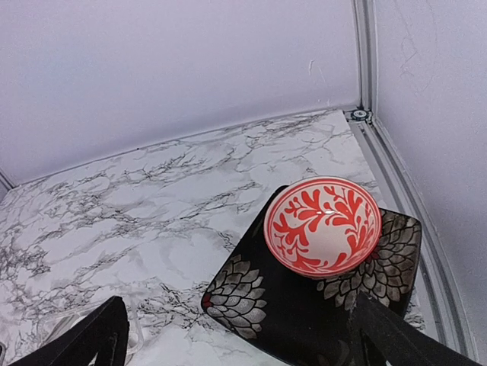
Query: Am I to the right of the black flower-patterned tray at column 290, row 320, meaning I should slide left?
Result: No.
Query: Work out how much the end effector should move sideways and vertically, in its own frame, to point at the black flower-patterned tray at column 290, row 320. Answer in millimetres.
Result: The gripper should go 52 mm to the right and 138 mm down.
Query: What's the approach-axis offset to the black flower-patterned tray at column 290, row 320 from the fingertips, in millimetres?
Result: 86 mm ahead.
